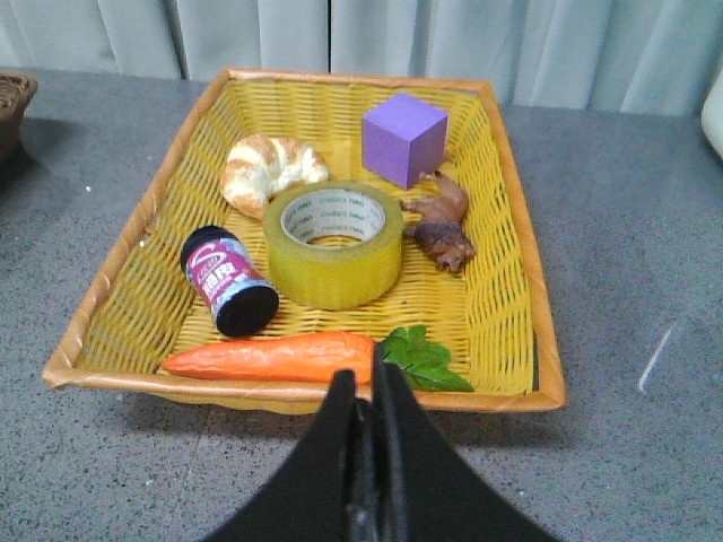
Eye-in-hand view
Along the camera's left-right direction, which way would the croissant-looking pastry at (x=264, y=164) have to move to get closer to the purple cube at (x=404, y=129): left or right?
right
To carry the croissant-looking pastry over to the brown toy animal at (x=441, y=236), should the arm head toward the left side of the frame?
no
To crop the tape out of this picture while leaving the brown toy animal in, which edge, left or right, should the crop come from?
left
